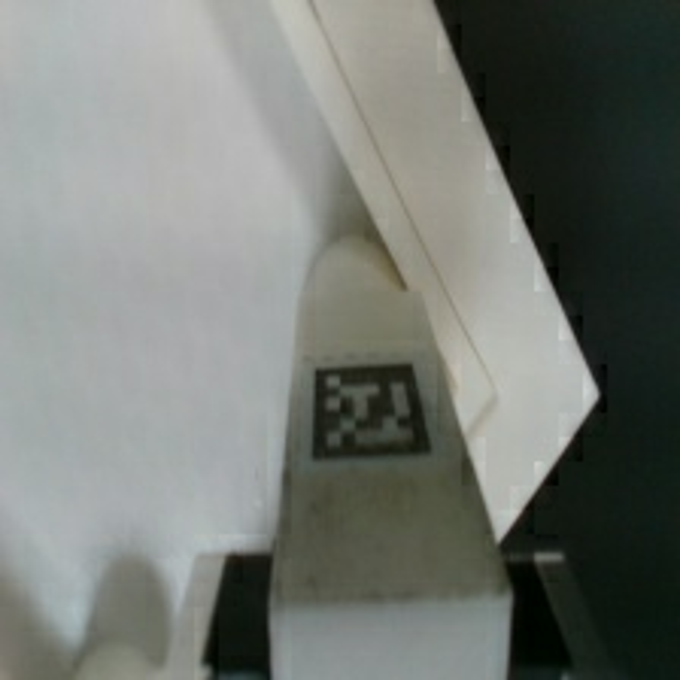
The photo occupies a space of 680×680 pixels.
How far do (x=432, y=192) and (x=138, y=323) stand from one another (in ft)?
0.306

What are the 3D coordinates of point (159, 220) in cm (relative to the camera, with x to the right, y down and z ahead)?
(-5.6, -1.9, 14.4)

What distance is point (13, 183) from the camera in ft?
0.456

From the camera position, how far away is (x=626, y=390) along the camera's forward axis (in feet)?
0.545

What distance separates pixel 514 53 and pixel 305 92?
62 mm

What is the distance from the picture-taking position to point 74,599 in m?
0.168

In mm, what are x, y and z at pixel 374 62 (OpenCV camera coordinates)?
(7, -36, 111)

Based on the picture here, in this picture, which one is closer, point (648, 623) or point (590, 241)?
point (590, 241)

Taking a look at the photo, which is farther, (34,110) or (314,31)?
(34,110)

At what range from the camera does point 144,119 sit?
13.8cm

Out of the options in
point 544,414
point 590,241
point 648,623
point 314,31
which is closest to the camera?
point 314,31

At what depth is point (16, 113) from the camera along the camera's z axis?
0.443ft

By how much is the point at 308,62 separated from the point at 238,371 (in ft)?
0.218

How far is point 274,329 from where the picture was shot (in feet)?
0.502

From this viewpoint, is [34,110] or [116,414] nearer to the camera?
[34,110]

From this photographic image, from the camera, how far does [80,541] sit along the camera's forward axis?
16.4 cm

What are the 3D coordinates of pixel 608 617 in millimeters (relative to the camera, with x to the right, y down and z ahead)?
(101, 61, 185)

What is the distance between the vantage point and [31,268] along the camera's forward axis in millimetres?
144

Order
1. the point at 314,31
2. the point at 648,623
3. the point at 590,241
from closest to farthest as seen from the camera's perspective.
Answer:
the point at 314,31 < the point at 590,241 < the point at 648,623

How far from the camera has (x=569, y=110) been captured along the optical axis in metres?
0.146

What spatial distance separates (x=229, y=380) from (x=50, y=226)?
0.058m

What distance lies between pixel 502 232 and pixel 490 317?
0.042 ft

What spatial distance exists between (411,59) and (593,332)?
0.091 metres
